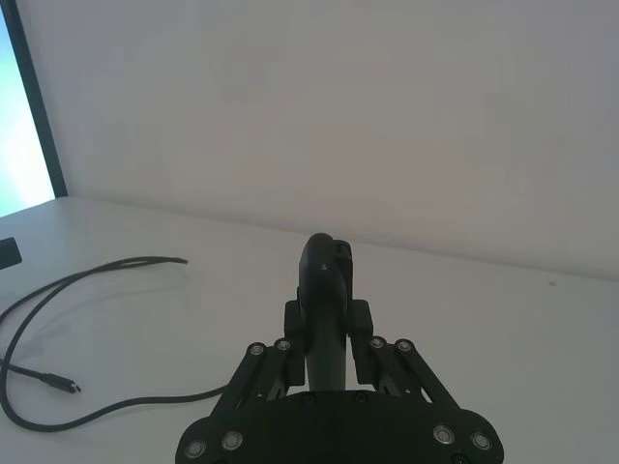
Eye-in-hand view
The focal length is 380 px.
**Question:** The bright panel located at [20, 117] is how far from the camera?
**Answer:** 30.2 in

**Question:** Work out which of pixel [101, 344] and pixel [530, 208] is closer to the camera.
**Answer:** pixel [101, 344]

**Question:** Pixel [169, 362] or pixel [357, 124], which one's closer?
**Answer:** pixel [169, 362]

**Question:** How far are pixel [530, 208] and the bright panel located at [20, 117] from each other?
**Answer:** 37.5 in

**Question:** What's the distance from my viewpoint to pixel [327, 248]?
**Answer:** 6.2 in

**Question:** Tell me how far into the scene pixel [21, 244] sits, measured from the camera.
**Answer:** 23.4 in

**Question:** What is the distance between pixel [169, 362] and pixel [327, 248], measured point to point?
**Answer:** 11.5 in

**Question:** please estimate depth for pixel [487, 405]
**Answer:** 13.6 in

